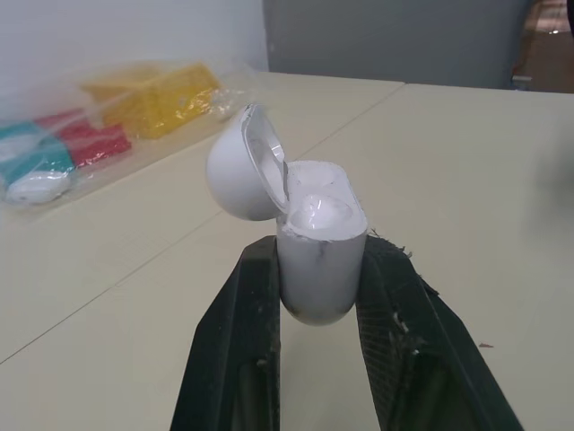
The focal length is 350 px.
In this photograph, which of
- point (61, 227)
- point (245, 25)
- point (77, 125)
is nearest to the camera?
point (61, 227)

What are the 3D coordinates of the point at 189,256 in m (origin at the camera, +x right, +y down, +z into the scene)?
(-0.077, 0.031, 0.275)

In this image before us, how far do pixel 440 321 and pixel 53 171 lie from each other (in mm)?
441

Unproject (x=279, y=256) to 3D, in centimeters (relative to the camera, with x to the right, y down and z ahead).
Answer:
(-0.2, 0.9, 8.0)

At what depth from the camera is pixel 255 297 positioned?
6.7 centimetres

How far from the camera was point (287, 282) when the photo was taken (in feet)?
0.26

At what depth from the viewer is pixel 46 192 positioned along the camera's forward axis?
37.5 centimetres

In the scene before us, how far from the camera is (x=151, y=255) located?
11.11 inches

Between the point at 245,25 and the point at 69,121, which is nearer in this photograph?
the point at 69,121

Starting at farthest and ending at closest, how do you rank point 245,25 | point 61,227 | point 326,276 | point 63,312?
point 245,25 → point 61,227 → point 63,312 → point 326,276

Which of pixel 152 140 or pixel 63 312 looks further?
pixel 152 140

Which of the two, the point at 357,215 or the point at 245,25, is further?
the point at 245,25

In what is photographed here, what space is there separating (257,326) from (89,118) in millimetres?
475

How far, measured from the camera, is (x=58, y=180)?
1.259 ft

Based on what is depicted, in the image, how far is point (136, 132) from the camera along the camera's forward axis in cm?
47.6

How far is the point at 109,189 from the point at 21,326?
0.637ft

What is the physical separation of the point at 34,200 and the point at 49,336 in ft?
0.69

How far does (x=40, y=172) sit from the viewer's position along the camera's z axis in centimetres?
38.5

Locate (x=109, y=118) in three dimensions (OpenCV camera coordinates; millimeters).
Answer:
(-231, -128, 451)

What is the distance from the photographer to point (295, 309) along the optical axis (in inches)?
3.24

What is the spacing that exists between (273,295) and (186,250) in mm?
229

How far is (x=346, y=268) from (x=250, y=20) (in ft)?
2.87

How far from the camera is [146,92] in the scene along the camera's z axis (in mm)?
463
